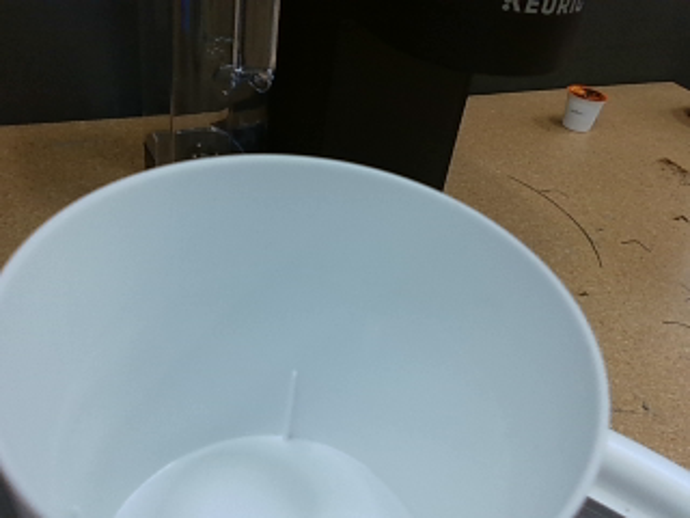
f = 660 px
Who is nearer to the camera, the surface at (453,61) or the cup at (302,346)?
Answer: cup at (302,346)
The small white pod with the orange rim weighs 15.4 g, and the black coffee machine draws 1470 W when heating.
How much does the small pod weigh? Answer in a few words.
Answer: 15.4 g
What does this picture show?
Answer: A large white container with a handle is in front of a black Keurig machine on a brown speckled counter, with a small white pod with an orange rim further back.
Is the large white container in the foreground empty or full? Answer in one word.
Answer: Empty
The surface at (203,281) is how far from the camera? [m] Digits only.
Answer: 0.113
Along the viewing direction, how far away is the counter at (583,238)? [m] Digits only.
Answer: 0.615
